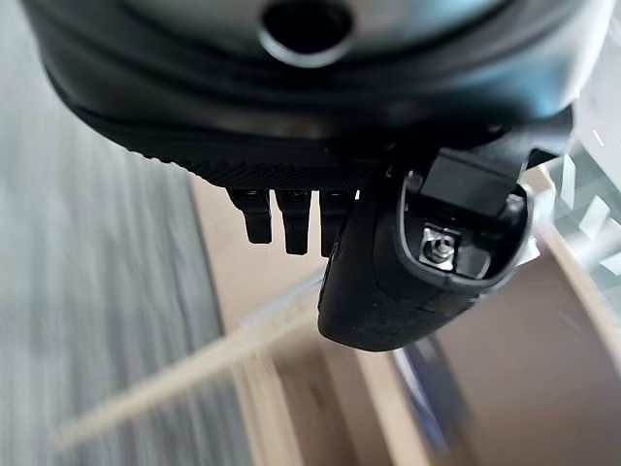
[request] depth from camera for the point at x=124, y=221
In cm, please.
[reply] 81.2 cm
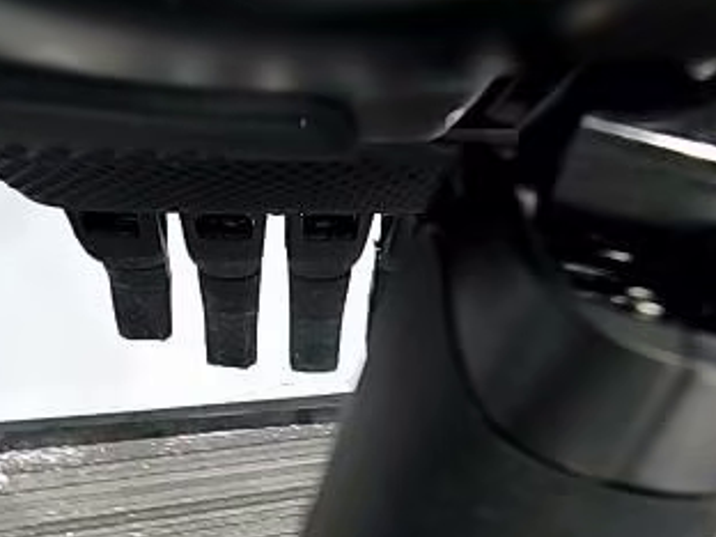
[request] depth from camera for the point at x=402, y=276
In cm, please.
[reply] 6.1 cm
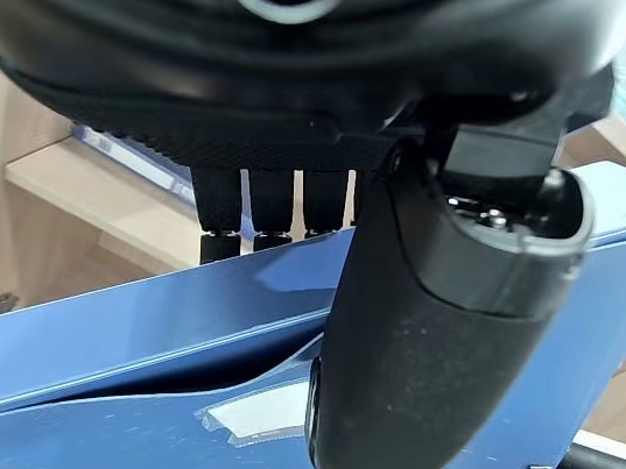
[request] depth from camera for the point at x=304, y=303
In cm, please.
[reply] 9.8 cm
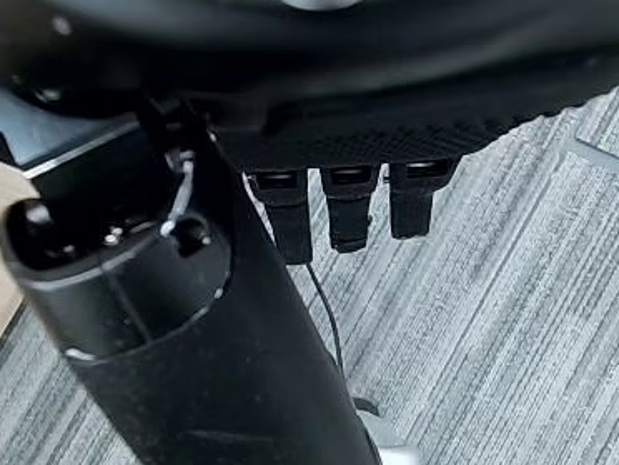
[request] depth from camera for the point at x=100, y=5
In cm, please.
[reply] 4.9 cm
